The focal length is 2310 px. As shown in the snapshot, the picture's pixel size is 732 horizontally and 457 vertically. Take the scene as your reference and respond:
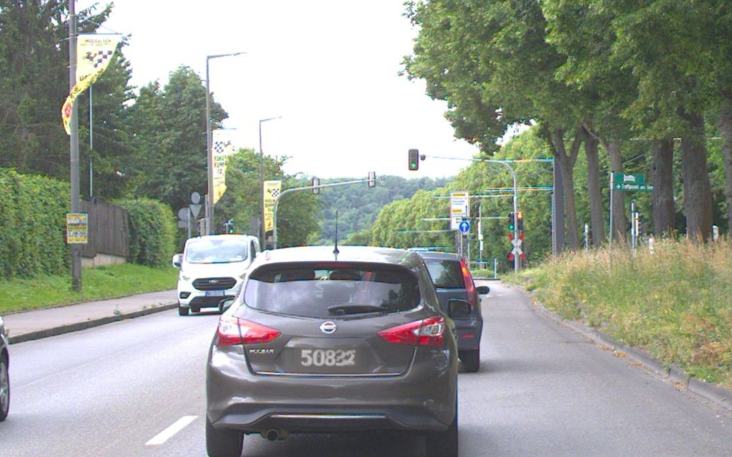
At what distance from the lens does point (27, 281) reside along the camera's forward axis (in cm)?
6393

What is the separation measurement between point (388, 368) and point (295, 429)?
2.43 feet

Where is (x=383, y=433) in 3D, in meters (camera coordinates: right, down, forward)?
(0.12, 1.35, 15.28)

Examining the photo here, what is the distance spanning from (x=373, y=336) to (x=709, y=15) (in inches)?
710

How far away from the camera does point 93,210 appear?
249 feet

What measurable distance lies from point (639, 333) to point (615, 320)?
6316mm

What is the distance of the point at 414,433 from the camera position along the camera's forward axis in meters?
15.3

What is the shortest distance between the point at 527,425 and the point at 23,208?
152 feet

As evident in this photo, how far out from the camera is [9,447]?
1817 centimetres

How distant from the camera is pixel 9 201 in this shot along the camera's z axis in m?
63.1

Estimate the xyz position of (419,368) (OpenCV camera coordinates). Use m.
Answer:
(0.36, 0.93, 15.38)

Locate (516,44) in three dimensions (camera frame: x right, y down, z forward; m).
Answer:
(3.16, -3.85, 48.38)

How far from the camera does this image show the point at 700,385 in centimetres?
2588

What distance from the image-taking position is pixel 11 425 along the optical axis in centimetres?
2074

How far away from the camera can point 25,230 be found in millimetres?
64686

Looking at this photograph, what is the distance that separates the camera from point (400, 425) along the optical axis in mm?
15267
